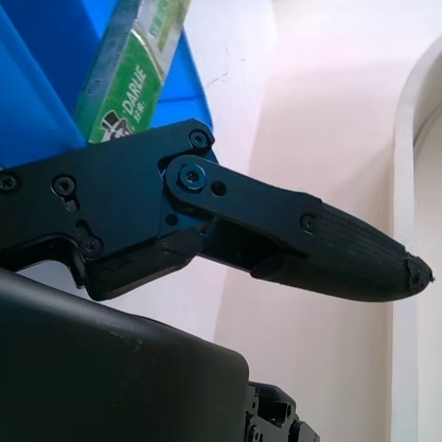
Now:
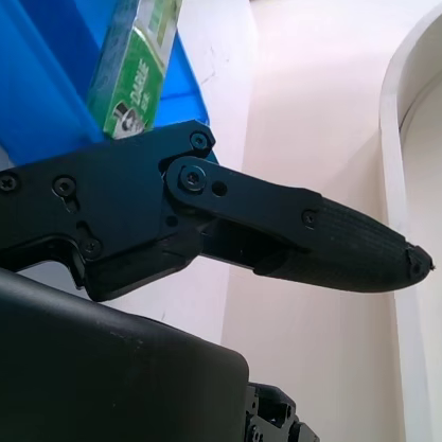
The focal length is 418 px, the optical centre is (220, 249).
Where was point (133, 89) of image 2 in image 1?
[126, 97]
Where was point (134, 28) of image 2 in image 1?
[132, 31]
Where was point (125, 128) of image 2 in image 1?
[115, 139]
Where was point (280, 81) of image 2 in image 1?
[296, 82]
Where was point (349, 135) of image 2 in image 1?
[362, 143]
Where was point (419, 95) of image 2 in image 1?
[437, 108]
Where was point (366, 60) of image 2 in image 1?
[385, 68]
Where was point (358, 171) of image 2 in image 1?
[368, 181]
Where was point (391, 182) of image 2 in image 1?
[401, 197]
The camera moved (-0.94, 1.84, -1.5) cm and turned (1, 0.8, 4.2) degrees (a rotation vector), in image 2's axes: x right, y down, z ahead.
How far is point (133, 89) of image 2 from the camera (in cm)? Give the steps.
Same point in image 1: (126, 97)
Lens distortion: small
Without the rotation = (126, 97) rotated by (-1, -0.8, -4.2) degrees = (110, 112)
Disparity in x = 110 − 133 = -23 px
Pixels from centre = 110 − 220 = -110 px
Depth = (focal length × move right − pixels from centre × move ahead) ÷ disparity = (418 × (-0.94) − (-110) × (-1.5)) ÷ (-23) = (-392.92 − 165) ÷ (-23) = -557.92 ÷ (-23) = 24.3 cm
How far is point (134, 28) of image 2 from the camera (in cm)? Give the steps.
Same point in image 1: (132, 31)
Lens distortion: small
Without the rotation = (132, 31) rotated by (-1, -0.8, -4.2) degrees = (111, 47)
Disparity in x = 111 − 134 = -23 px
Pixels from centre = 111 − 220 = -109 px
Depth = (focal length × move right − pixels from centre × move ahead) ÷ disparity = (418 × (-0.94) − (-109) × (-1.5)) ÷ (-23) = (-392.92 − 163.5) ÷ (-23) = -556.42 ÷ (-23) = 24.2 cm
